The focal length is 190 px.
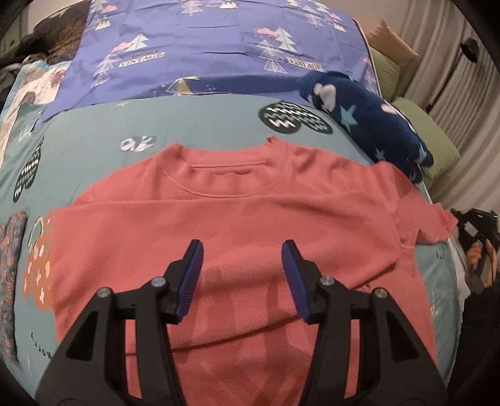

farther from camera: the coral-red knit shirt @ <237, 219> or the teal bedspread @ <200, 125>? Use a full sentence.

Depth comparison of the coral-red knit shirt @ <237, 219> and the teal bedspread @ <200, 125>: the farther is the teal bedspread.

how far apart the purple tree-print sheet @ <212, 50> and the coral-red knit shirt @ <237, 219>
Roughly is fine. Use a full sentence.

The purple tree-print sheet @ <212, 50> and the coral-red knit shirt @ <237, 219> are 58 centimeters apart.

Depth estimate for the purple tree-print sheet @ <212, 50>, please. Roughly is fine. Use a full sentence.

The camera sees the purple tree-print sheet @ <212, 50> at a depth of 47 centimeters.

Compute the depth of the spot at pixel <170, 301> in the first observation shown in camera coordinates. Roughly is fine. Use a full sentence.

The camera sees the spot at pixel <170, 301> in the first observation shown at a depth of 7 centimeters.

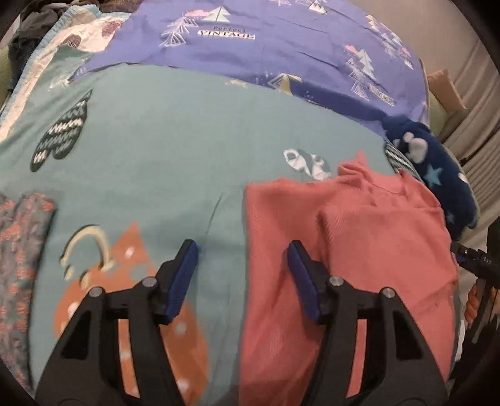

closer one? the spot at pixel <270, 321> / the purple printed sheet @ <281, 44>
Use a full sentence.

Looking at the spot at pixel <270, 321> and the purple printed sheet @ <281, 44>, the camera sits closer to the spot at pixel <270, 321>.

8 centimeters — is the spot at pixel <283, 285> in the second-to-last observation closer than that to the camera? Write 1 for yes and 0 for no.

0

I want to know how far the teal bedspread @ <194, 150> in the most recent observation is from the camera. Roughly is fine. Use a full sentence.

Measured from the camera, the teal bedspread @ <194, 150> in the most recent observation is 15 centimeters away.

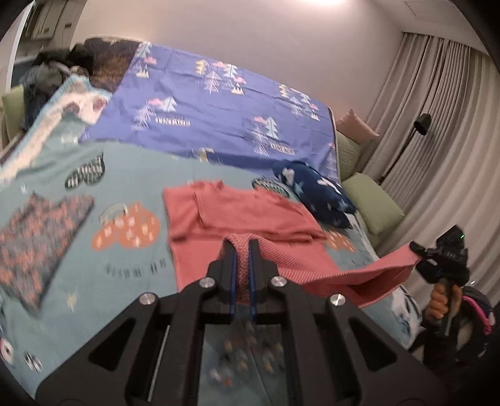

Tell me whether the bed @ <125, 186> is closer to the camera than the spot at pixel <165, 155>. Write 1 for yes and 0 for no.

1

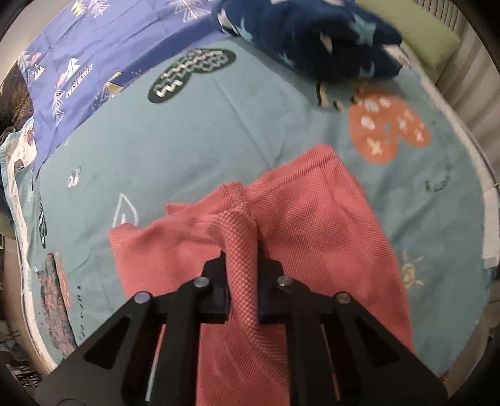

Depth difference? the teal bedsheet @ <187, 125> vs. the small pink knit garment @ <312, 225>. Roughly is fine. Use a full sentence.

Behind the small pink knit garment @ <312, 225>, at a greater camera distance, sits the teal bedsheet @ <187, 125>, by 7 centimeters.

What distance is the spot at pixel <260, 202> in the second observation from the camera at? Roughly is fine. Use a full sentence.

The distance between the lens and the spot at pixel <260, 202> in the second observation is 13 centimeters.

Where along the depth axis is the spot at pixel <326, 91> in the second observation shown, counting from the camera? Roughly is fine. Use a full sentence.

The spot at pixel <326, 91> in the second observation shown has a depth from the camera of 39 centimeters.

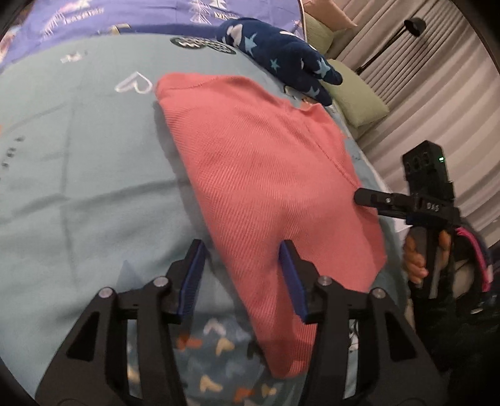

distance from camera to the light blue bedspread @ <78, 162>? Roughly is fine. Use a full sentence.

Measured from the camera, the light blue bedspread @ <78, 162> is 10 centimeters away.

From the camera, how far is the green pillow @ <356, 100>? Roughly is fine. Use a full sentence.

The distance from the camera to the green pillow @ <356, 100> is 81 centimeters.

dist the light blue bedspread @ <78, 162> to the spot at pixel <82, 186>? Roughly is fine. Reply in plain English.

Straight-line distance, the light blue bedspread @ <78, 162> to the spot at pixel <82, 186>: 2 centimeters.

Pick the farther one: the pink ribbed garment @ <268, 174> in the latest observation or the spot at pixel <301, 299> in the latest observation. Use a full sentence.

Between the pink ribbed garment @ <268, 174> in the latest observation and the spot at pixel <301, 299> in the latest observation, the one lying at greater depth is the pink ribbed garment @ <268, 174> in the latest observation.

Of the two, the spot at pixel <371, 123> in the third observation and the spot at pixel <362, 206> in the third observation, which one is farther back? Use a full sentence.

When the spot at pixel <371, 123> in the third observation and the spot at pixel <362, 206> in the third observation are compared by camera distance, the farther is the spot at pixel <371, 123> in the third observation.

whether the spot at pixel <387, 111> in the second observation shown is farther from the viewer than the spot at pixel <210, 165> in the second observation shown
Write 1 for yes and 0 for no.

1

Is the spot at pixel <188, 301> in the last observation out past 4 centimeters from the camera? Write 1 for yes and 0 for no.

1

